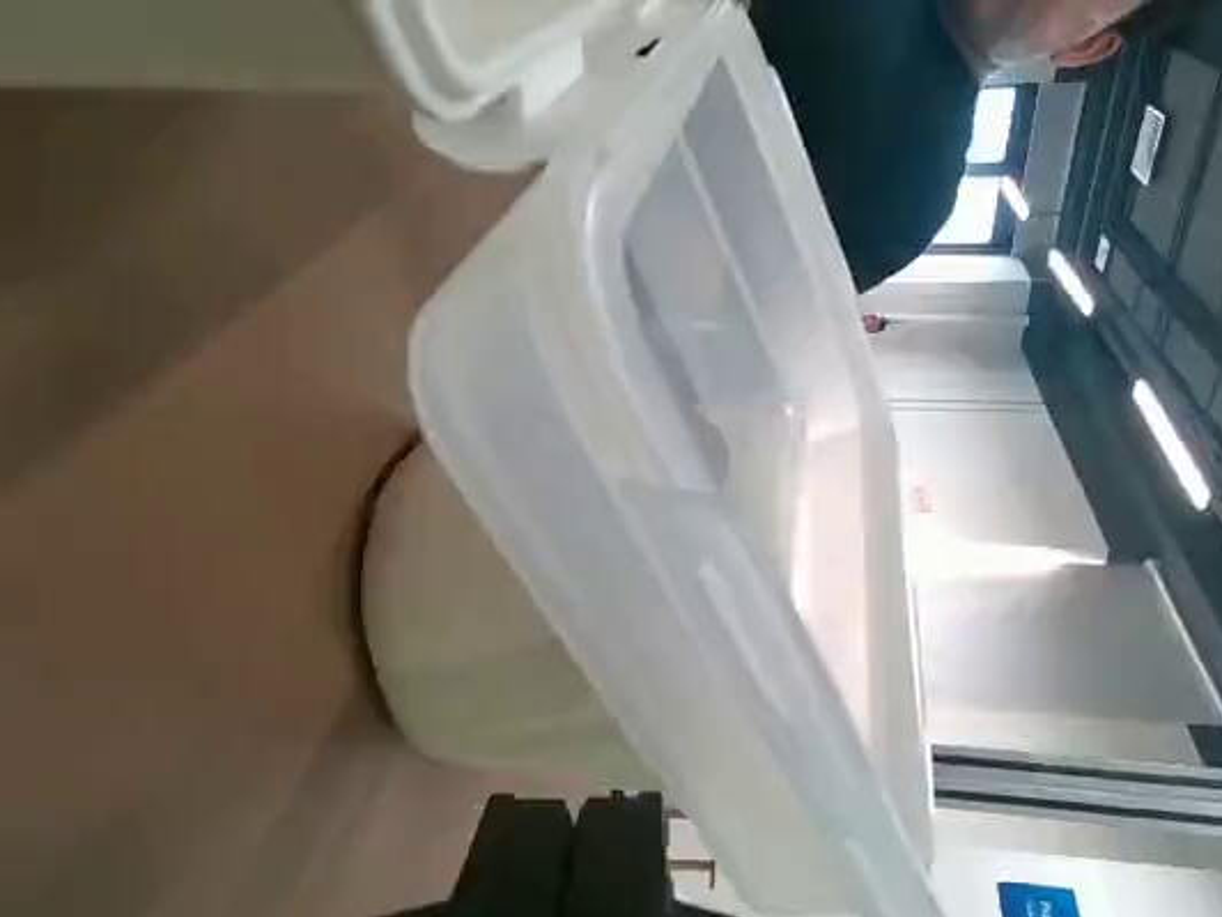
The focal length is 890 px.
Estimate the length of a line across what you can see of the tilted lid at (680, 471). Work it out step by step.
Physical span ≈ 12.0 cm
Opposite edges: (562, 148), (841, 913)
Span in the image = √((841 − 562)² + (913 − 148)²) = 814 px
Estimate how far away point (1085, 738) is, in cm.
442.1
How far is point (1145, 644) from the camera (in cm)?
471.6
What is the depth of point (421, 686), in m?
0.289
